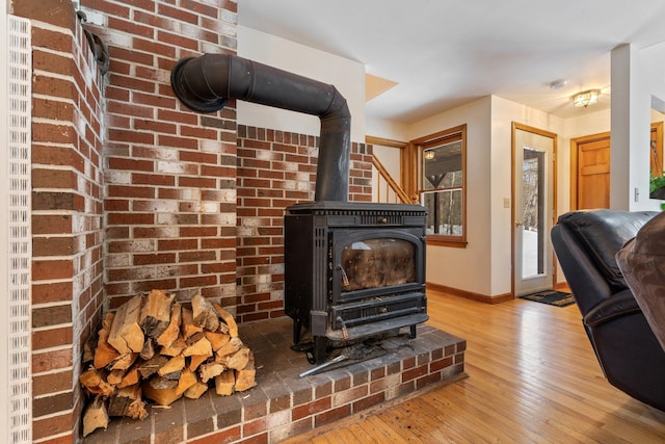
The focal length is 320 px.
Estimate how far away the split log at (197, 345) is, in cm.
122.5
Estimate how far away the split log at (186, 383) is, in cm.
122.7
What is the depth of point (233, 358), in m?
1.284
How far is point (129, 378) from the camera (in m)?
1.156
